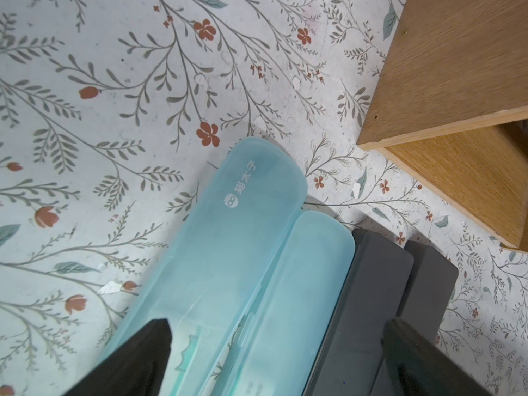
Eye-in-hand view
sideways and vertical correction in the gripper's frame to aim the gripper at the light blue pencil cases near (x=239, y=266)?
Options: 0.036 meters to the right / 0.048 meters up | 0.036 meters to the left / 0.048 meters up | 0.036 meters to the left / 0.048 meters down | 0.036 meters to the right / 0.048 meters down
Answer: 0.036 meters to the left / 0.048 meters down
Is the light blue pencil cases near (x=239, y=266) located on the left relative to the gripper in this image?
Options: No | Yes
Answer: Yes
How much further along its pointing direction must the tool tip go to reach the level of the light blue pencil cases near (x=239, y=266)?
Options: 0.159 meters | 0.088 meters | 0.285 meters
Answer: 0.088 meters
